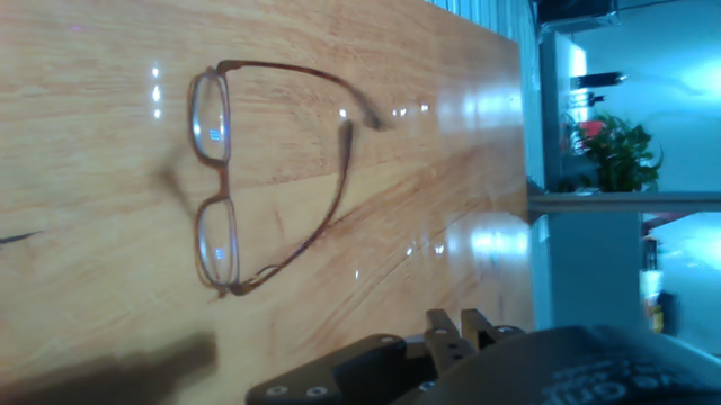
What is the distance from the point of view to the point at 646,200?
0.876m

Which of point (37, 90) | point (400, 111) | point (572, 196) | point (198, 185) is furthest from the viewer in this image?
point (572, 196)

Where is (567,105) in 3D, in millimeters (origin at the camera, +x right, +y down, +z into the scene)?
(907, -452, 2325)

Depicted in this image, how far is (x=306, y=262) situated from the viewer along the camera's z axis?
0.364m

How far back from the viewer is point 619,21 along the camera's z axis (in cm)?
330.7

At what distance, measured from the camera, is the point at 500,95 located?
80.9 cm

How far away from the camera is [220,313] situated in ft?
0.963

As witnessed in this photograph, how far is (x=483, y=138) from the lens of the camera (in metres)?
0.729

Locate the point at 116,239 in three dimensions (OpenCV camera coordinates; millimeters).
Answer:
(-117, 16, 238)

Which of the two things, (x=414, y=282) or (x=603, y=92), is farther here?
(x=603, y=92)

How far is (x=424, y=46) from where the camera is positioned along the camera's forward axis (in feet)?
1.795

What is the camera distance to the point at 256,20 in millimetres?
321

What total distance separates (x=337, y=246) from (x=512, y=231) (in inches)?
21.10

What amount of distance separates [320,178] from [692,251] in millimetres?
3256

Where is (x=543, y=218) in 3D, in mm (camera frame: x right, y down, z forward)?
(362, 29, 1051)

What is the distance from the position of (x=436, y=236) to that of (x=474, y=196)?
144 millimetres

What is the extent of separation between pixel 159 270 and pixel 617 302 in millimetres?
1704

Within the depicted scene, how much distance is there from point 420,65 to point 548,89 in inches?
72.24

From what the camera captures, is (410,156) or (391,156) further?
(410,156)

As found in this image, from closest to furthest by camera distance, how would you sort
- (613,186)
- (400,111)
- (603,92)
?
(400,111)
(613,186)
(603,92)

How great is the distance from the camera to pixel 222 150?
295 millimetres

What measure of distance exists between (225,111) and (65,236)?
0.374ft

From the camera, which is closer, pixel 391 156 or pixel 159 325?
pixel 159 325
